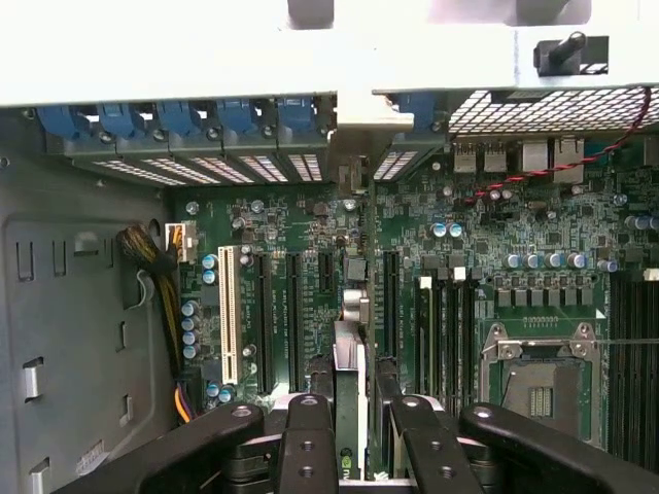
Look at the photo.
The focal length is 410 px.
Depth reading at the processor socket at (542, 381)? 25.6 centimetres
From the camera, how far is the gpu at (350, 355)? 14.3 centimetres
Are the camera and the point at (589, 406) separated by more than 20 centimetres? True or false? true
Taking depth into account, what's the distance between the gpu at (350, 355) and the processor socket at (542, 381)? 17.8 centimetres
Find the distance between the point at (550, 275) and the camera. 25.5 centimetres
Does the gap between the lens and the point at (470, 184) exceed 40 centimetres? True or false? false
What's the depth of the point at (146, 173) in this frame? 19.5 centimetres
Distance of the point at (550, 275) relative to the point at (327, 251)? 14.2 centimetres
